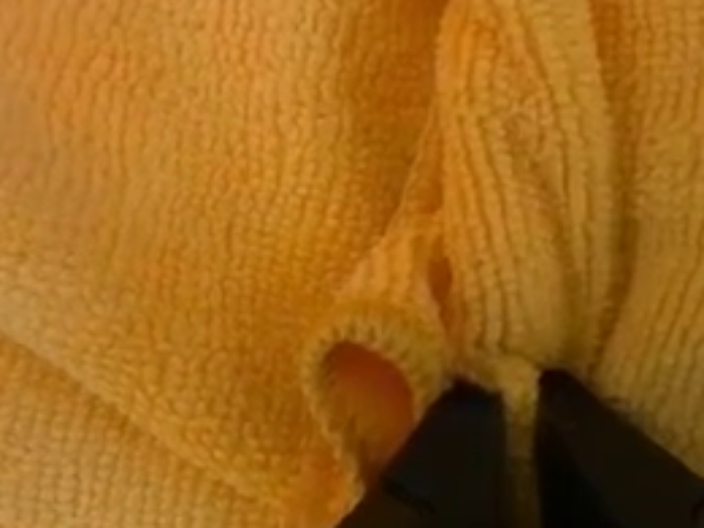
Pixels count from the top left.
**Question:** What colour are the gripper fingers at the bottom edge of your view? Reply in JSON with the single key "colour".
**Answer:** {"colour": "black"}

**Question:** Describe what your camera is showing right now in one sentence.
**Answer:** A close-up of a textured yellow-orange cloth with folds in it, with two dark gripper fingers at the bottom pinching part of it.

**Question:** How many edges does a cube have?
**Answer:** A cube has twelve edges.

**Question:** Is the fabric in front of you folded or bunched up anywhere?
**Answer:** Yes, it is.

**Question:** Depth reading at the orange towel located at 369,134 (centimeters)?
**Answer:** 10.9

